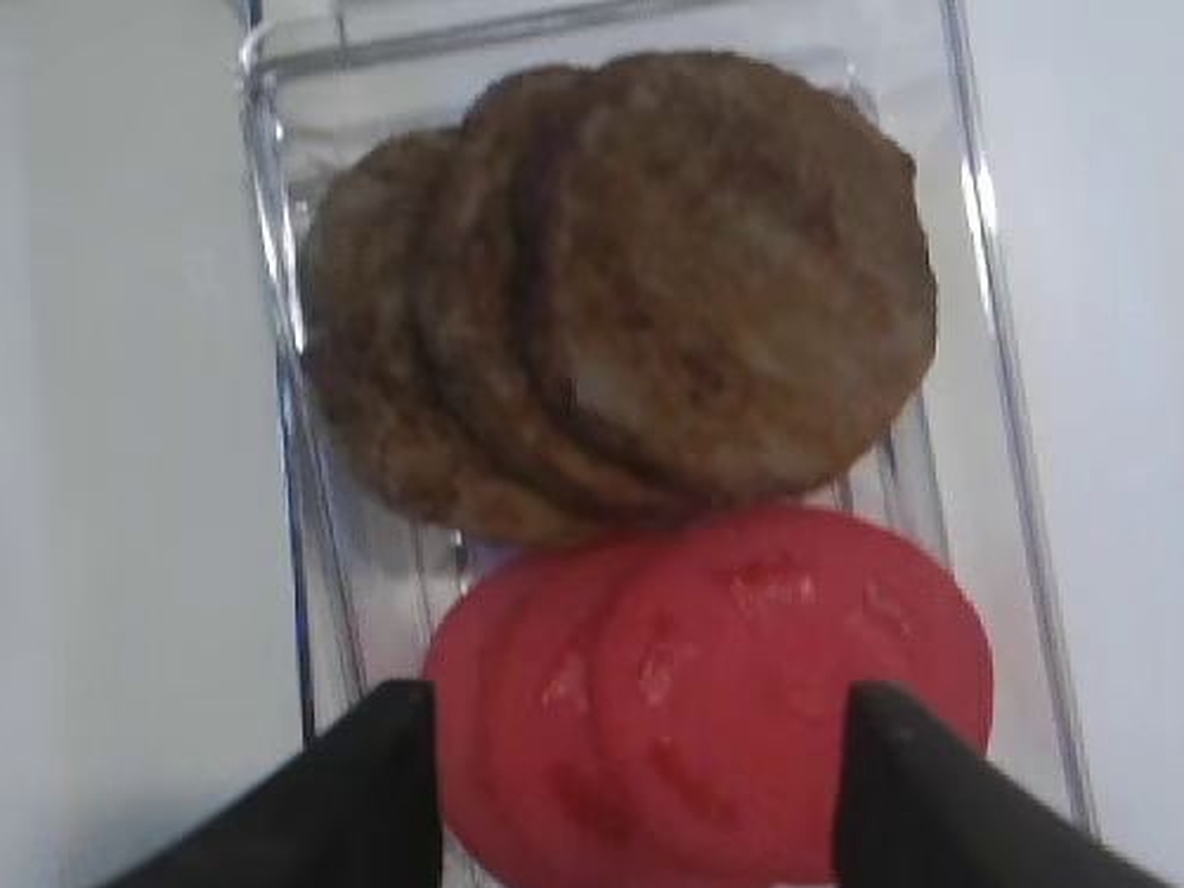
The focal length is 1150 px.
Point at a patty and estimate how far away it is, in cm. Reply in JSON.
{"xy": [726, 320], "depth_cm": 21.4}
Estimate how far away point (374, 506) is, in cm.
25.9
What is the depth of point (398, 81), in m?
0.254
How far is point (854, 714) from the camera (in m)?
0.110
